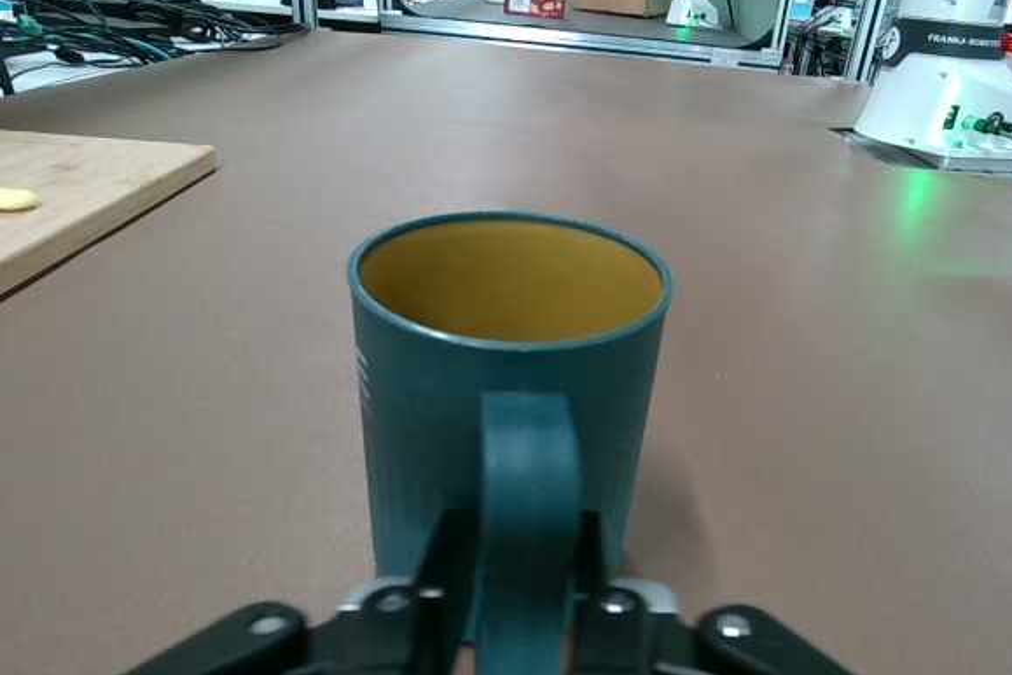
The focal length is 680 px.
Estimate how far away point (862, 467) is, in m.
0.262
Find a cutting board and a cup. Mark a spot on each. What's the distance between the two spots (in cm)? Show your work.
Cutting board: at (91, 180), depth ≈ 42.8 cm
Cup: at (507, 327), depth ≈ 21.0 cm
Offset across the image ≈ 29.6 cm
Depth offset = 42.8 - 21.0 = 21.8 cm
Straight-line distance = √(offset across the image² + depth offset²) = √(29.6² + 21.8²) = 36.8 cm
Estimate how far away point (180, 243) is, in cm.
39.7
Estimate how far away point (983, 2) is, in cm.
71.0
